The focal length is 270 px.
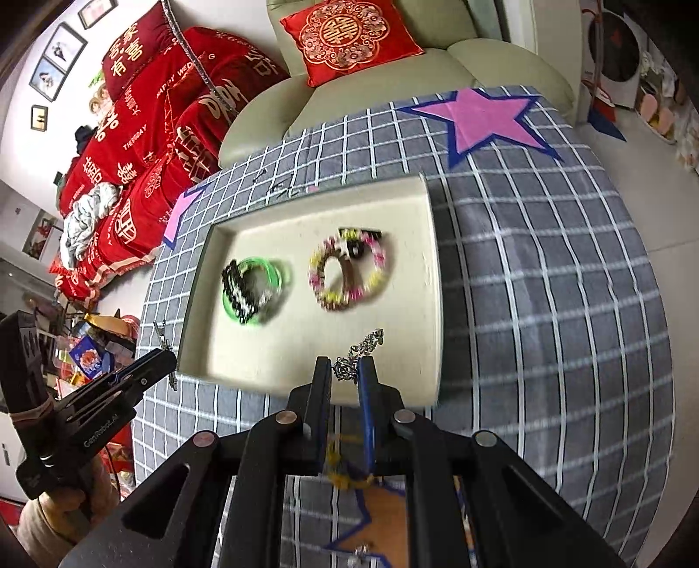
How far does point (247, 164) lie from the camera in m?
0.435

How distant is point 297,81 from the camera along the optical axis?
0.723 m

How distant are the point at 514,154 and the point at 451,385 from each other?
27.1 cm

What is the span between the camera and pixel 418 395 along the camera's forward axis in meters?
0.203

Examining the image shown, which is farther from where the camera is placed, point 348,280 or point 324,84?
point 324,84

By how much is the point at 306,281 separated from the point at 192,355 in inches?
6.99

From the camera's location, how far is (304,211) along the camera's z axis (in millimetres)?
309

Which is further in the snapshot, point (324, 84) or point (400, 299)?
point (324, 84)

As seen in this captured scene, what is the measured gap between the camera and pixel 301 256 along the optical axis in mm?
295

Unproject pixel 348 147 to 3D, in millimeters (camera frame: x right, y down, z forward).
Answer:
(8, -215, 339)

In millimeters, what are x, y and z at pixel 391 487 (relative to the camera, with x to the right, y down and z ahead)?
(41, 159, 182)

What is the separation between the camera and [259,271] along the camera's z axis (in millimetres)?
311

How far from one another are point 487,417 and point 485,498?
161 millimetres

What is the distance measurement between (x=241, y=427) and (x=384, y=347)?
0.589 feet

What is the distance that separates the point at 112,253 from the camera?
1.225 metres

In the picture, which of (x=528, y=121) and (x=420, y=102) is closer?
(x=528, y=121)

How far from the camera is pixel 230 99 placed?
0.787 metres

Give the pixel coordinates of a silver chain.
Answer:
(365, 345)
